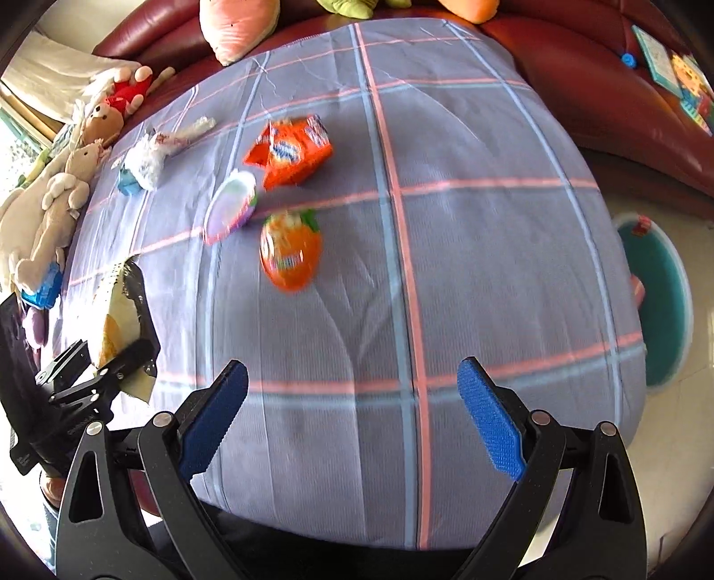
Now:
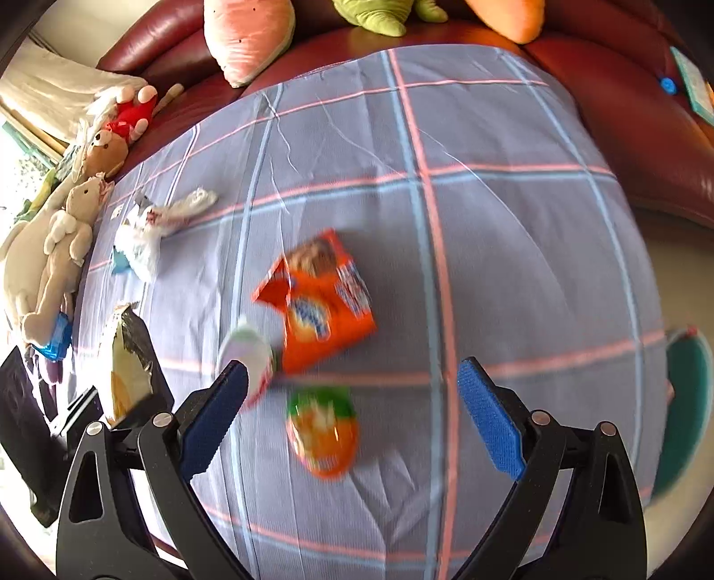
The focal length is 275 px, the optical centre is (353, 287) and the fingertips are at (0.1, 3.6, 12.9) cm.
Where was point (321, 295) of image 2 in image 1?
[295, 137]
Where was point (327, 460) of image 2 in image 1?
[293, 257]
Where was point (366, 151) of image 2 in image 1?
[332, 81]
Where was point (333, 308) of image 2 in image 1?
[303, 144]
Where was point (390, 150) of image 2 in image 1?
[350, 79]
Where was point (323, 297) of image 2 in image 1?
[296, 138]
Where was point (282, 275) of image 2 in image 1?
[267, 139]
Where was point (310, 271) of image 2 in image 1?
[288, 123]
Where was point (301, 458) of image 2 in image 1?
[270, 263]
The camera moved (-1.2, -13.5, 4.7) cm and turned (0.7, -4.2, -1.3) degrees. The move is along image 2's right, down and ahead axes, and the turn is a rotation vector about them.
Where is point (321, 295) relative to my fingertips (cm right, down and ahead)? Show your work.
Match in image 1: (295, 137)
Lens distortion: too large to triangulate
Estimated depth ≈ 16.6 cm
Right of the camera = (x - centre x) × depth / focal length = (321 - 353) × 16.6 / 275 = -1.9 cm
Down from the camera = (y - centre y) × depth / focal length = (295 - 287) × 16.6 / 275 = 0.5 cm
Offset = (right, down, depth) - fingertips = (-1.9, 0.5, 16.6) - (0.1, 3.6, 12.9) = (-2.0, -3.1, 3.7) cm
Between the fingers? no
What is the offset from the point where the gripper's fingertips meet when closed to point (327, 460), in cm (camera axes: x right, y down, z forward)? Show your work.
Match in image 1: (293, 257)
Lens distortion: too large to triangulate
Estimated depth ≈ 15.5 cm
Right of the camera ≈ -1.7 cm
Down from the camera ≈ 11.4 cm
Offset = (right, down, depth) - fingertips = (-1.7, 11.4, 15.5) - (0.1, 3.6, 12.9) = (-1.8, 7.8, 2.6) cm
Between the fingers? no
